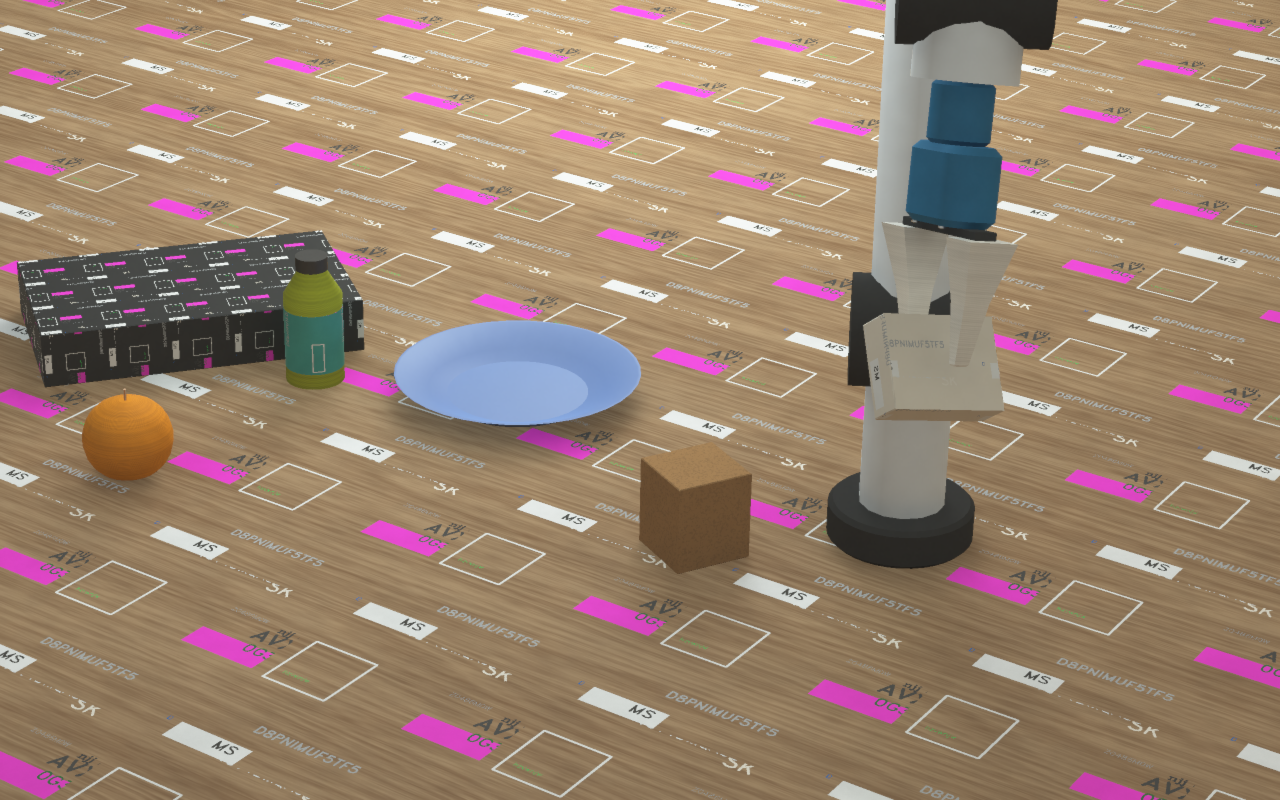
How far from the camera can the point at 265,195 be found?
2.99m

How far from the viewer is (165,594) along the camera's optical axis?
7.215ft

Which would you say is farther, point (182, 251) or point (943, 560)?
point (182, 251)

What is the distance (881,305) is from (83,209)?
1.10 m

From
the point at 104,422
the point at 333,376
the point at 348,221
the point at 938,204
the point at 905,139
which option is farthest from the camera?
the point at 348,221

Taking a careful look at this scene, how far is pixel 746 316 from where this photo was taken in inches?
107.11

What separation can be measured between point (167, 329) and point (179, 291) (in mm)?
71

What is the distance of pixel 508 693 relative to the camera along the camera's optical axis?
6.801 ft

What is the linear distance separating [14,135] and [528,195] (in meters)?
0.62

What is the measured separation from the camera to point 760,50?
3478 mm

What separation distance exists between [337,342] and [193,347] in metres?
0.14

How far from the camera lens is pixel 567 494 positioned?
236.9 centimetres

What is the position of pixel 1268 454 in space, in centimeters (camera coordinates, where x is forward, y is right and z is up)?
(246.4, 56.8, -4.9)

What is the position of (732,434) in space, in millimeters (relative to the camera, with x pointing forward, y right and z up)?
(2481, 84, -31)

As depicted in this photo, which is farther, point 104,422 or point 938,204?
point 104,422

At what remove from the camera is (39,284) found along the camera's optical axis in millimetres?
2626

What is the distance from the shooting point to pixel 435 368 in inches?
101.21
